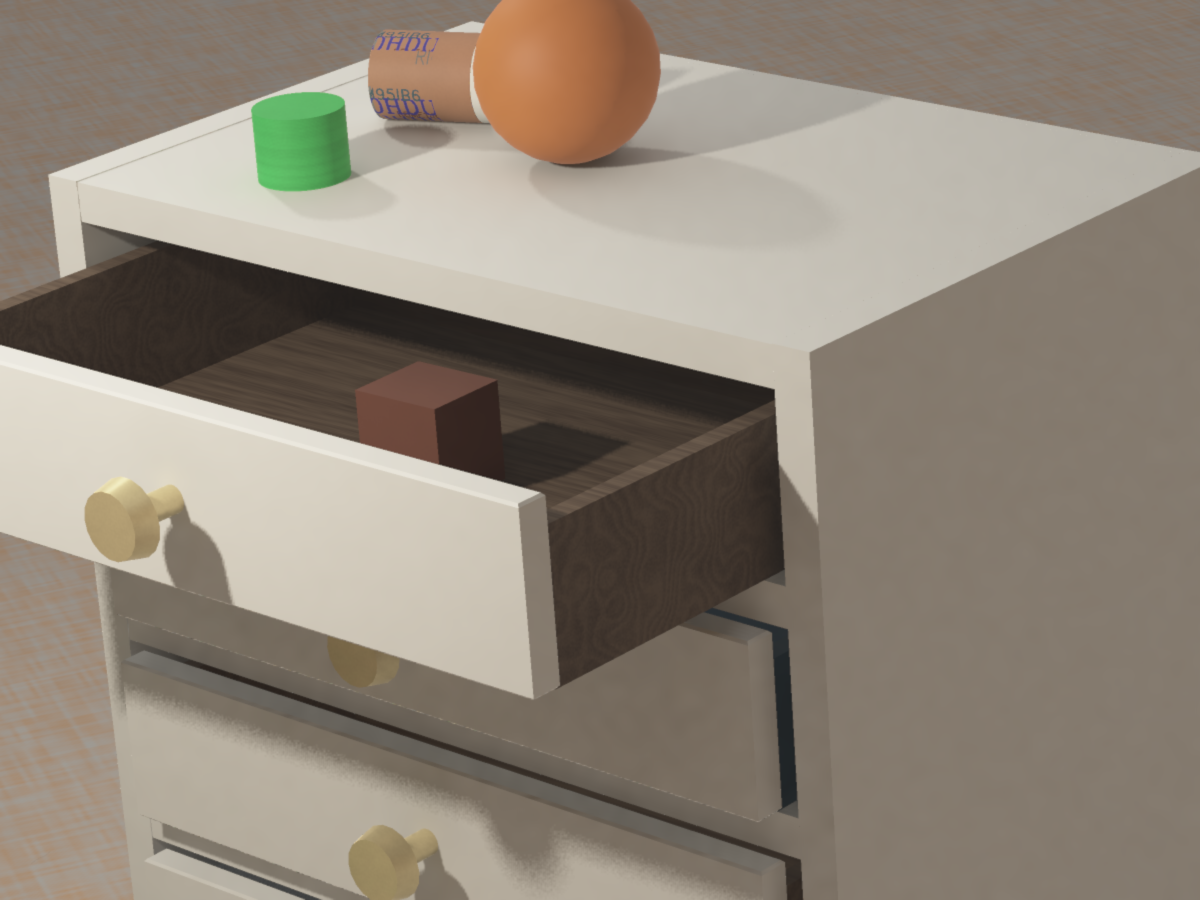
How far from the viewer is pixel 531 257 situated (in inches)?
58.16

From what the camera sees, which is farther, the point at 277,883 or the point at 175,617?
the point at 277,883

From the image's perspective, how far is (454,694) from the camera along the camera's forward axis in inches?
59.87

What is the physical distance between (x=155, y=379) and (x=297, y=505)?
9.51 inches

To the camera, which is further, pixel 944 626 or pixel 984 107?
pixel 984 107

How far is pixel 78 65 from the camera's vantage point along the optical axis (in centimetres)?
329.5

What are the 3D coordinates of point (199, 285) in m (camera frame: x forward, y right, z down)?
(1.621, -0.147, -0.061)

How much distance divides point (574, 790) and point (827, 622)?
0.896 feet

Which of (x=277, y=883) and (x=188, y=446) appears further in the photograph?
(x=277, y=883)

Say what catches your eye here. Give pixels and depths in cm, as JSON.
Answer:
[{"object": "cylinder", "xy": [301, 141], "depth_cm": 155.5}]

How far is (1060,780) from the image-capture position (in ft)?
5.01

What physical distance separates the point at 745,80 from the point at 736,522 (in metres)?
0.30

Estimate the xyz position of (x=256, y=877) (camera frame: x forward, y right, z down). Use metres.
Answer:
(1.708, -0.133, 0.166)

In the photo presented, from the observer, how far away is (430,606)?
4.458 feet

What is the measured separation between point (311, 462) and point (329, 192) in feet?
0.68

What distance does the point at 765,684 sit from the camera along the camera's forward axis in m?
1.43

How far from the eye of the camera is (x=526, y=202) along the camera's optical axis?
1.53 metres

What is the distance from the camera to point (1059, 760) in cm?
152.5
